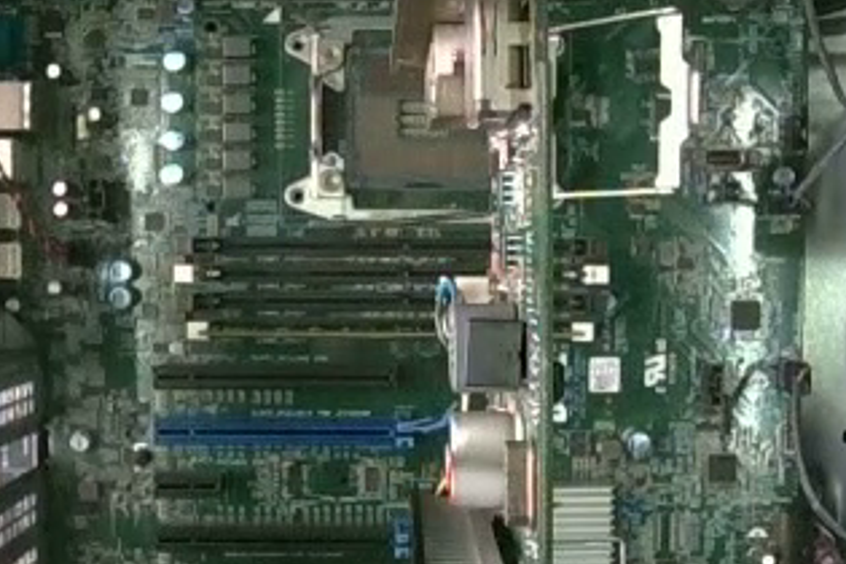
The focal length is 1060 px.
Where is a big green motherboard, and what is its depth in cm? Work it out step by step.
Location: (248, 226)
Edges: (7, 298), (799, 268)
Apparent size = √((799 − 7)² + (298 − 268)²) = 793 px
Actual size ≈ 29.6 cm
Depth = focal length × actual size ÷ apparent size = 1060 × 29.6 ÷ 793 = 39.6 cm
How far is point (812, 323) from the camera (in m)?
0.407
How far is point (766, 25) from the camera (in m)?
0.392
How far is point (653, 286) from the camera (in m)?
0.396
